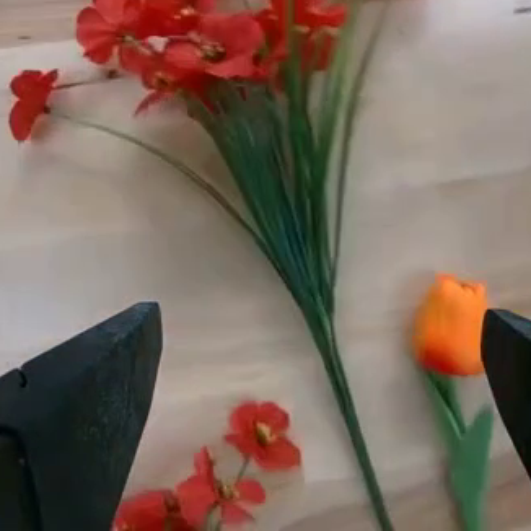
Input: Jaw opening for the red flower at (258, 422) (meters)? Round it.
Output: 0.03m
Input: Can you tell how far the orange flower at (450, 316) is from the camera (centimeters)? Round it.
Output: 23cm
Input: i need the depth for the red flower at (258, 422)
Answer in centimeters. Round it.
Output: 25cm
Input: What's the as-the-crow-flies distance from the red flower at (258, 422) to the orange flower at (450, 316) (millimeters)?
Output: 101mm
